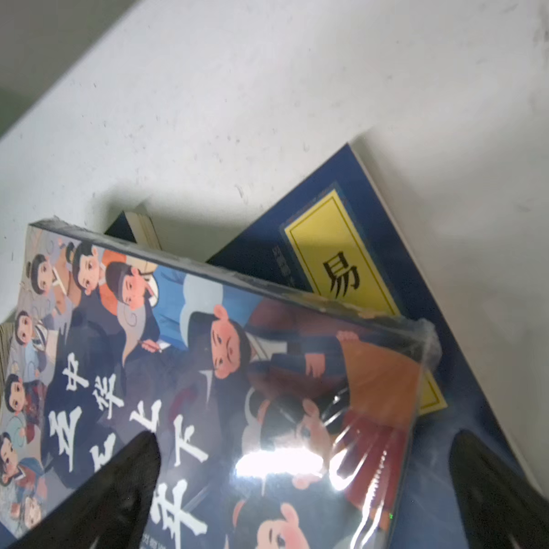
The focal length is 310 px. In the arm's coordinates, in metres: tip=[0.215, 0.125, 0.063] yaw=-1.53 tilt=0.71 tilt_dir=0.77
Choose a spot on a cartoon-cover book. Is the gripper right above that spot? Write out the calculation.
Cartoon-cover book: pixel (268, 382)
Spot straight below the gripper: (320, 428)
Offset right in the image ≈ -0.020 m
Offset up in the image ≈ 0.013 m
Image right, in the arm's axes = (cos(yaw), sin(yaw)) = (cos(-1.53), sin(-1.53)) = (0.041, -0.999)
Image up, in the arm's axes = (-sin(yaw), cos(yaw)) = (0.999, 0.041)
Move = offset right × image right + offset up × image up = -0.020 × (0.041, -0.999) + 0.013 × (0.999, 0.041) = (0.012, 0.021) m
New position = tip + move = (0.215, 0.125) + (0.012, 0.021) = (0.227, 0.146) m
Length of the move = √(0.012² + 0.021²) = 0.024 m
Lined up (within 0.02 m)? 0.024 ≥ 0.02, so no
